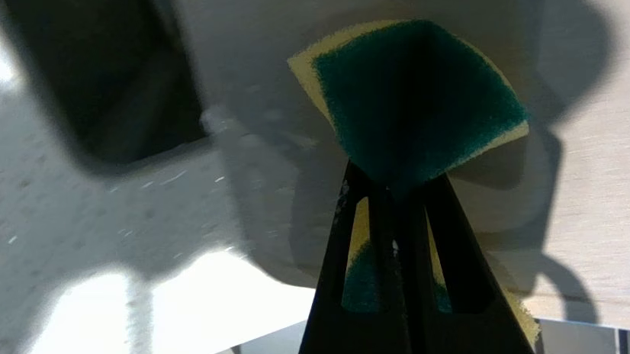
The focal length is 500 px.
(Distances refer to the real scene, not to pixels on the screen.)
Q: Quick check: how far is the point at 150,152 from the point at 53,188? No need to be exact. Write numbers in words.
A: four centimetres
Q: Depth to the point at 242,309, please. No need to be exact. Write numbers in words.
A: twenty-four centimetres
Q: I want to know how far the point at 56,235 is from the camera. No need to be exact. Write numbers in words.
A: twenty-one centimetres
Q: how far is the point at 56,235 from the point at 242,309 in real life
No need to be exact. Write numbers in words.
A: nine centimetres
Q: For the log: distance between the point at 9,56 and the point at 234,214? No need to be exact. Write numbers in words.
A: ten centimetres
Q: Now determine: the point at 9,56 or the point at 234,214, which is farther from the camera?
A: the point at 234,214
